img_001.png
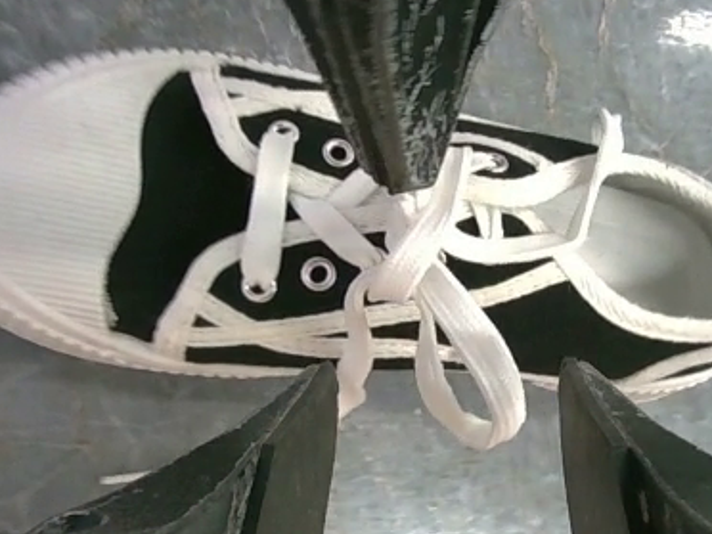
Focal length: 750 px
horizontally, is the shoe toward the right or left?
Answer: Left.
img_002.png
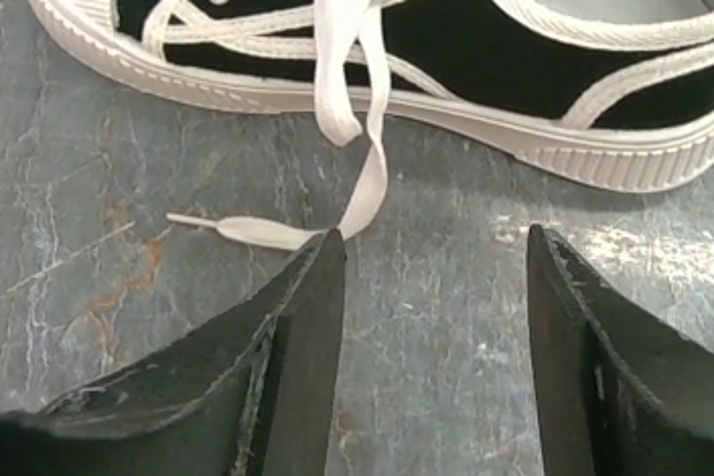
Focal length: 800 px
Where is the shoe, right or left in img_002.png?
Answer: Right.
